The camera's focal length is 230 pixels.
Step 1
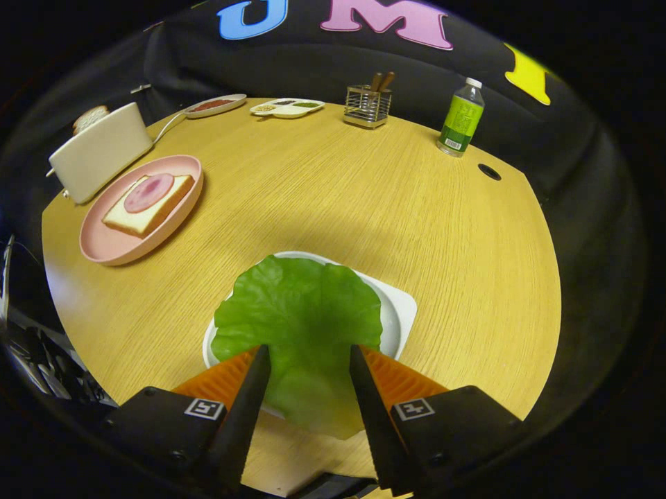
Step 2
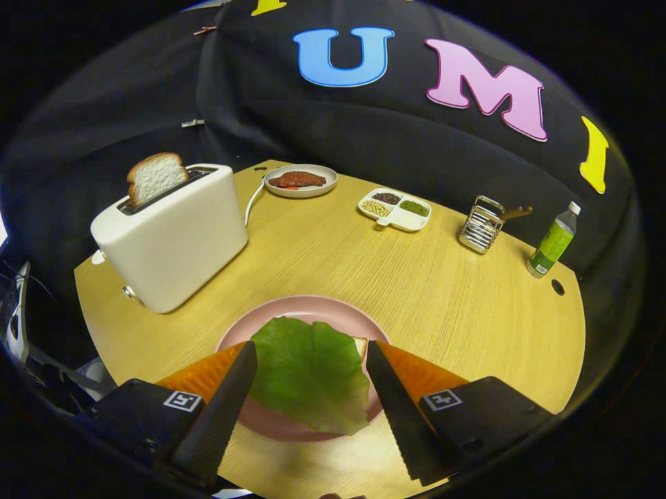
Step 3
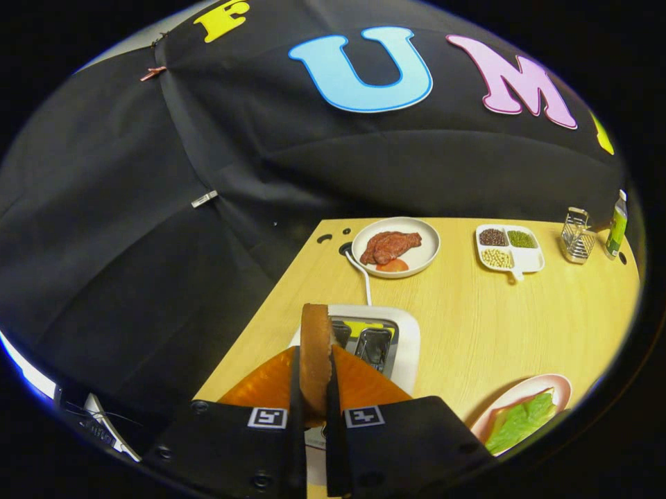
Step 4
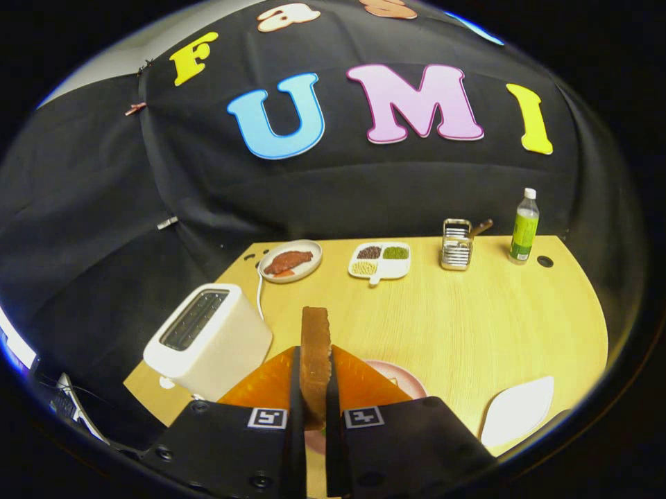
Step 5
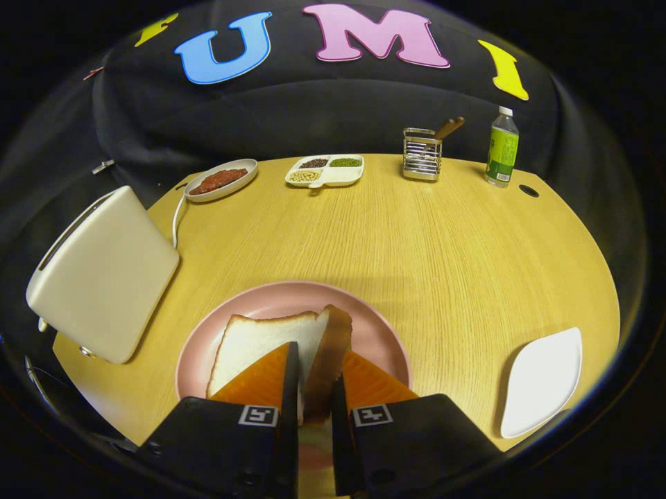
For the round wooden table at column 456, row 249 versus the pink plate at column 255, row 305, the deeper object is the round wooden table.
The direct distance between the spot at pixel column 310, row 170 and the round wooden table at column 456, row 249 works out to 324 mm.
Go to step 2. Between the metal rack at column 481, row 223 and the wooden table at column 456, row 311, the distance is 224 mm.
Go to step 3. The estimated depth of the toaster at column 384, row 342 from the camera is 166 mm.
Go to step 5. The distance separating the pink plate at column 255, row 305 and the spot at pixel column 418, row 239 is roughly 212 mm.
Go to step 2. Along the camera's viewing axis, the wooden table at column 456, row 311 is 290 mm out.
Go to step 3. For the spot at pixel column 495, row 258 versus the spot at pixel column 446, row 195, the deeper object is the spot at pixel column 446, row 195.
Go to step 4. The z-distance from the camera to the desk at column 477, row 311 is 359 mm.
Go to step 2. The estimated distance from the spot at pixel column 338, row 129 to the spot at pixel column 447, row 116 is 327 mm.
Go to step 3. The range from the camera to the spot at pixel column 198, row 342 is 585 mm.
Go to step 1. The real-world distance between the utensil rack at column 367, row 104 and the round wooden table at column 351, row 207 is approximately 300 mm.
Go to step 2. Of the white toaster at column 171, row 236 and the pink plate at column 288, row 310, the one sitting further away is the pink plate.
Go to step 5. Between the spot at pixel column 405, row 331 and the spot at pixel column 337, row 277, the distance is 98 mm.
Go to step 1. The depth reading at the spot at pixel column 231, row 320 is 141 mm.
